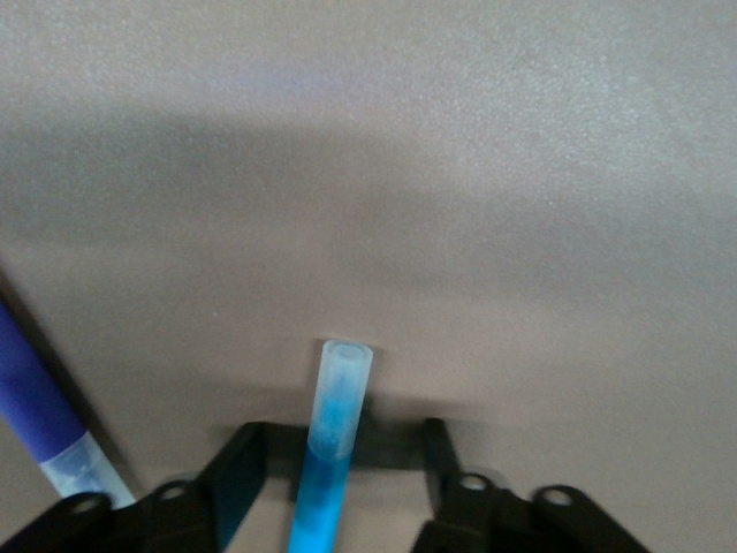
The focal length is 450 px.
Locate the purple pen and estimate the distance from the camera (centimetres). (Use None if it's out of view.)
47,409, 13.6 cm

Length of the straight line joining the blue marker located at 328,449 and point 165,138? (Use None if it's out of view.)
Point 165,138 lies at a distance from the blue marker located at 328,449 of about 10.5 cm.

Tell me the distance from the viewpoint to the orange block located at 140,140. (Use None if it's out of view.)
None

